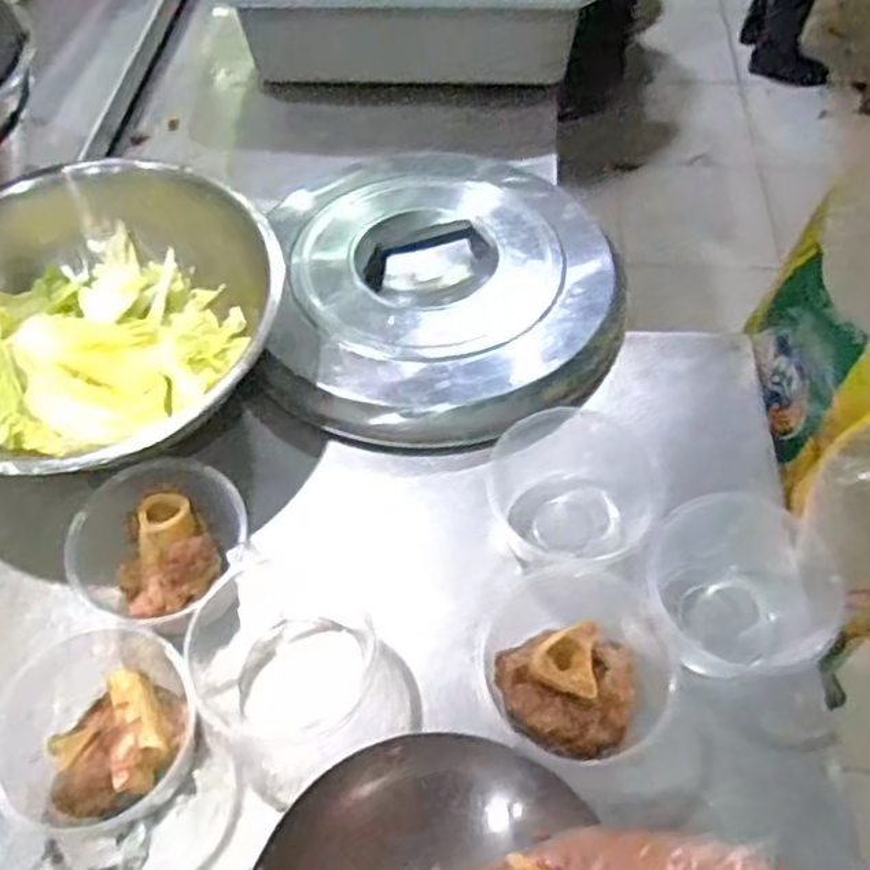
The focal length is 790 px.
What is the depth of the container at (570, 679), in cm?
64.1
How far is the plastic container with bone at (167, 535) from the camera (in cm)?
68.5
